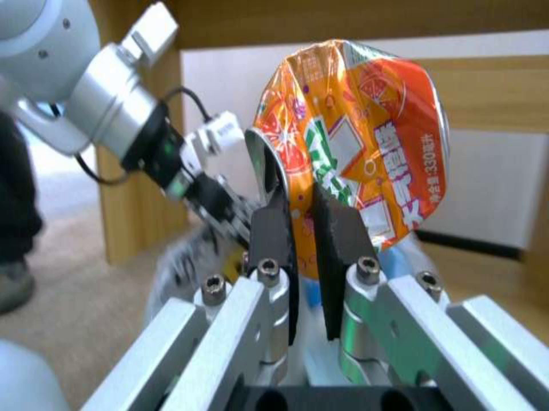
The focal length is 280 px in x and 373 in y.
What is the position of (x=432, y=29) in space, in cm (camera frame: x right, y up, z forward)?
(42.7, 36.2, 75.0)

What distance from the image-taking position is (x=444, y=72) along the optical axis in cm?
49.6

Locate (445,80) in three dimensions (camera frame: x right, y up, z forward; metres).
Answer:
(0.307, 0.171, 0.497)

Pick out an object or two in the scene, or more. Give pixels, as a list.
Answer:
- crushed orange wrapper (366,125)

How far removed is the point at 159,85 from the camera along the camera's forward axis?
95.8 cm

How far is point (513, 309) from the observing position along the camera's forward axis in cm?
66.1

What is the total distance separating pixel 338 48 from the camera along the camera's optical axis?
15.7cm

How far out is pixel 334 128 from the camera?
5.91 inches

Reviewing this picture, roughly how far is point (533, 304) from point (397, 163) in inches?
31.62

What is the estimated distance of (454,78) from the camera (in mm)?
491

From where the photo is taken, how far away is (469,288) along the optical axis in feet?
2.421

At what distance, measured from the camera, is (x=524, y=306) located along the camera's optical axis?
675 mm
